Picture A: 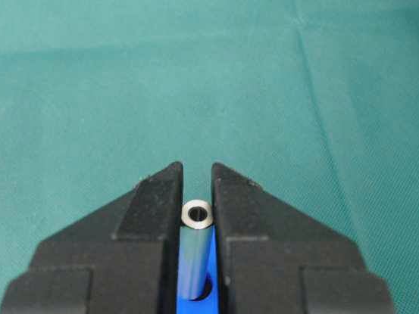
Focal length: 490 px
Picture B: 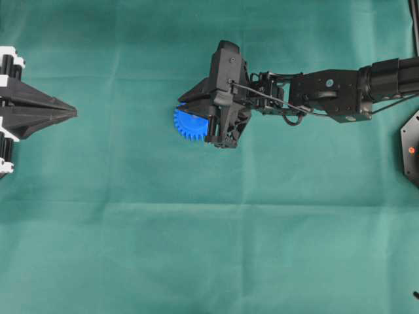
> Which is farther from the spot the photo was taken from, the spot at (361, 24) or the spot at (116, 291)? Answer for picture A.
The spot at (361, 24), I'd say.
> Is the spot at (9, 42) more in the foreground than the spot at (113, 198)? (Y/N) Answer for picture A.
N
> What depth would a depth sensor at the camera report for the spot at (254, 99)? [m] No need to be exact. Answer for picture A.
Somewhere near 0.29 m.
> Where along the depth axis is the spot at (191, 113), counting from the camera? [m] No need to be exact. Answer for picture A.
Maybe 0.29 m.
